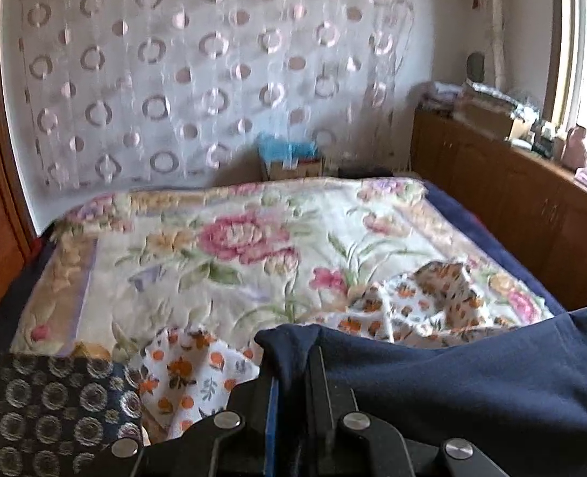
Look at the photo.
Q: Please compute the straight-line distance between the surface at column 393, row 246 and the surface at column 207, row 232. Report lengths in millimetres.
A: 493 millimeters or so.
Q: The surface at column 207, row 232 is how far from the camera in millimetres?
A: The surface at column 207, row 232 sits about 874 millimeters away.
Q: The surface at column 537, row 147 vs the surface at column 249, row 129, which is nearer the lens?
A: The closer one is the surface at column 537, row 147.
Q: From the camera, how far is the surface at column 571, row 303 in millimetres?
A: That's 1006 millimeters.
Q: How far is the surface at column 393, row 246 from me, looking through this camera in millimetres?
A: 855 millimeters.
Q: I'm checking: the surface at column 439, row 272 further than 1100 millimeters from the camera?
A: no
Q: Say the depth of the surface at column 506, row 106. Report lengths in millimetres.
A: 1275 millimeters or so.
